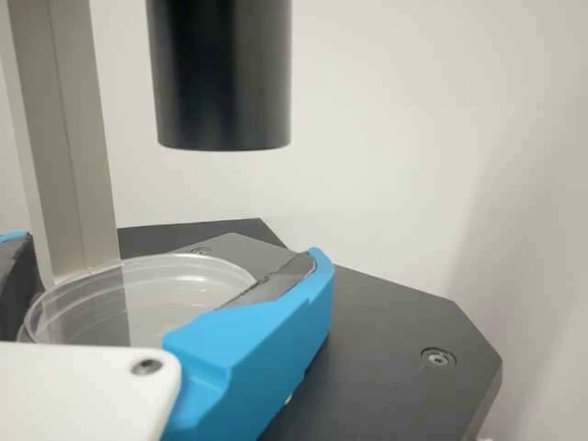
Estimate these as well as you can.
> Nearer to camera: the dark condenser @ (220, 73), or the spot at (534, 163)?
the dark condenser @ (220, 73)
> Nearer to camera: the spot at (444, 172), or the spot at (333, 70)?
the spot at (444, 172)
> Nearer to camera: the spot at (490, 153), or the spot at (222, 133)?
the spot at (222, 133)
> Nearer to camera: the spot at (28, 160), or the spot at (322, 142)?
the spot at (28, 160)
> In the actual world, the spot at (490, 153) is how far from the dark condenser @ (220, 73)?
290 millimetres
